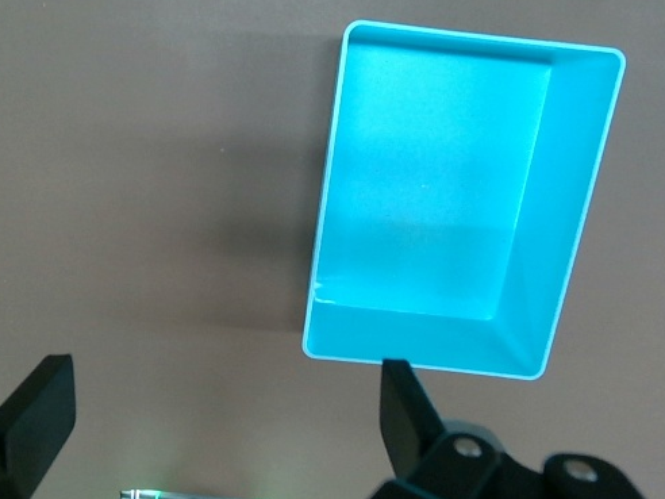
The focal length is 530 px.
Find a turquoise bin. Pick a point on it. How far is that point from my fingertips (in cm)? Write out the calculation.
Where the fingertips would meet: at (232, 372), depth ≈ 16.4 cm
Turquoise bin: at (469, 135), depth ≈ 55.6 cm
Ahead = object depth - fingertip depth = 55.6 - 16.4 = 39.2 cm
Right of the fingertips ≈ 22.7 cm
Down from the fingertips ≈ -10.9 cm
Straight-line distance = √(ahead² + right² + down²) = √(39.2² + 22.7² + (-10.9)²) = 46.6 cm
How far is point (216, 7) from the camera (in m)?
0.536
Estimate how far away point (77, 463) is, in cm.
66.9
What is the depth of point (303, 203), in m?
0.580
